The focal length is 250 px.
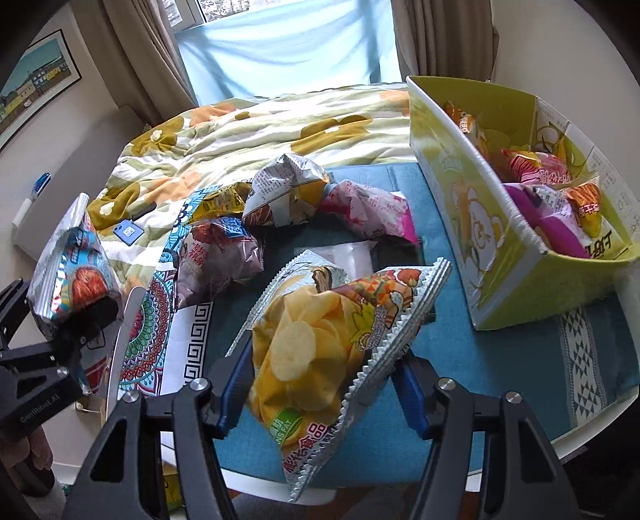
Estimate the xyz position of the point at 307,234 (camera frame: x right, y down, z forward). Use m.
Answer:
(-0.013, -0.043, 0.269)

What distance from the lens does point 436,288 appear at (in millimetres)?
89

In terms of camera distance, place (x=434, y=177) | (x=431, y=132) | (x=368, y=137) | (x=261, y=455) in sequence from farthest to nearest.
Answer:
(x=368, y=137) → (x=434, y=177) → (x=431, y=132) → (x=261, y=455)

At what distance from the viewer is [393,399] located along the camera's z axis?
6.81 inches

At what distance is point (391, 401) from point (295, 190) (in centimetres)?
20.8

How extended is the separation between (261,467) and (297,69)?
4.956 feet

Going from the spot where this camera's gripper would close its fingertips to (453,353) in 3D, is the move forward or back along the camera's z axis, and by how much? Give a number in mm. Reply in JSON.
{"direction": "forward", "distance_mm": 48}

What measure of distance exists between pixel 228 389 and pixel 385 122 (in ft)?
2.534

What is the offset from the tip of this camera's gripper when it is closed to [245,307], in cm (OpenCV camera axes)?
(-7.7, -0.2, 11.4)

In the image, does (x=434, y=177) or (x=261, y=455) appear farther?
(x=434, y=177)

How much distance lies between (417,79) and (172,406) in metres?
0.366

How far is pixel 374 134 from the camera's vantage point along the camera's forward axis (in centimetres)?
58.9

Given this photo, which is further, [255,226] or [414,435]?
[255,226]

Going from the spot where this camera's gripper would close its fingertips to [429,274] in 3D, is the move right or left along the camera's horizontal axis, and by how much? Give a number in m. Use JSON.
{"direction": "right", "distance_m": 0.042}

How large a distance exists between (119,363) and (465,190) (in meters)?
0.406

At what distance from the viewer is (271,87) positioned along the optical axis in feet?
3.489

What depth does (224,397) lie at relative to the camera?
0.070 metres

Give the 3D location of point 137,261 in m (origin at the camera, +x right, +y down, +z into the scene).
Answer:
(-0.558, -0.040, 0.603)

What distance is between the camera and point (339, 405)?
0.257ft

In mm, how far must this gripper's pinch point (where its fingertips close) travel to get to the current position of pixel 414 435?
118

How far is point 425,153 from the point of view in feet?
0.812

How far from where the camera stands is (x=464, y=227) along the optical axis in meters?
0.178

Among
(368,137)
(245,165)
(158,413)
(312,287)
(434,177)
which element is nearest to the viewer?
(158,413)

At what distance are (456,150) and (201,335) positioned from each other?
0.301m

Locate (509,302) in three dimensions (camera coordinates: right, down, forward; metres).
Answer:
(0.135, 0.020, 0.138)

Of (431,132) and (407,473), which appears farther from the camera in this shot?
(431,132)

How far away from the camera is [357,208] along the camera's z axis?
0.219 m
